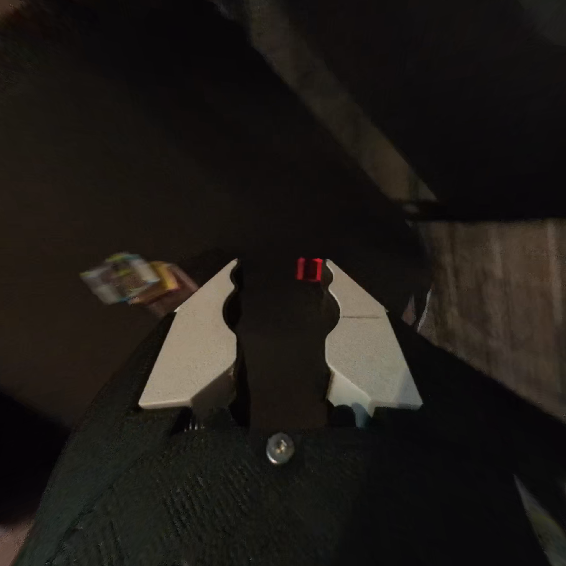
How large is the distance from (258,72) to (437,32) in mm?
180

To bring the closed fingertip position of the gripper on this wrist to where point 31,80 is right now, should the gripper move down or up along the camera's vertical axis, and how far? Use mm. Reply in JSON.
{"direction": "up", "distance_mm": 162}

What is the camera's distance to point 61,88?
0.21 m

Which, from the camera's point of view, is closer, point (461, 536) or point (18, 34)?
point (461, 536)

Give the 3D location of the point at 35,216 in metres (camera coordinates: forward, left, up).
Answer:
(0.222, 0.231, 0.062)

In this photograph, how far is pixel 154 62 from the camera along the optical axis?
234 mm

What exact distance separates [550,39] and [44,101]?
1.236 feet

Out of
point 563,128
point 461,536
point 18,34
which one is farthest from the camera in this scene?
point 18,34

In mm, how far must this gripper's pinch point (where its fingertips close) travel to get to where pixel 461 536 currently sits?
130

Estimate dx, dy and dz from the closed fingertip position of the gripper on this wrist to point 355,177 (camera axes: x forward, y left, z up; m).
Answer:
(0.155, -0.094, 0.124)

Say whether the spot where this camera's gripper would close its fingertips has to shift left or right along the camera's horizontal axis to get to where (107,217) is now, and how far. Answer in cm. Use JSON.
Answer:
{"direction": "left", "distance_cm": 17.5}

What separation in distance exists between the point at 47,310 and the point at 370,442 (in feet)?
1.03

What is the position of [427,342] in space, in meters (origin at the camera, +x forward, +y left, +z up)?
(0.278, -0.169, -0.070)

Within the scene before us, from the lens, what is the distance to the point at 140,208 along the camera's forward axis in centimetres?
24.4

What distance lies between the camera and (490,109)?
0.617 feet

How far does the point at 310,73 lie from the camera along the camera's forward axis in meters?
0.70

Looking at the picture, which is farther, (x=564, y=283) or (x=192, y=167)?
(x=564, y=283)

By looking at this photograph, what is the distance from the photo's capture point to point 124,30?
0.732 ft

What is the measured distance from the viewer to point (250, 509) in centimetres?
4.2

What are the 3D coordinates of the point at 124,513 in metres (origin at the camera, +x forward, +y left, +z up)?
(0.042, 0.028, -0.040)

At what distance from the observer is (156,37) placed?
233 millimetres

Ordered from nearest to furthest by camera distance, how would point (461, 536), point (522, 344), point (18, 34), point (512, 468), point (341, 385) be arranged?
point (461, 536) → point (341, 385) → point (512, 468) → point (18, 34) → point (522, 344)

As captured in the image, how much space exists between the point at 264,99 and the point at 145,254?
0.22 metres

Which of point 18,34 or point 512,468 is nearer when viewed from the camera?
point 512,468

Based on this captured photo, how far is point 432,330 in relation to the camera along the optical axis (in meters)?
0.88

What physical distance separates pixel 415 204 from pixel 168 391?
0.44 meters

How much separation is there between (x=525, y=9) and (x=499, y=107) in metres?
0.06
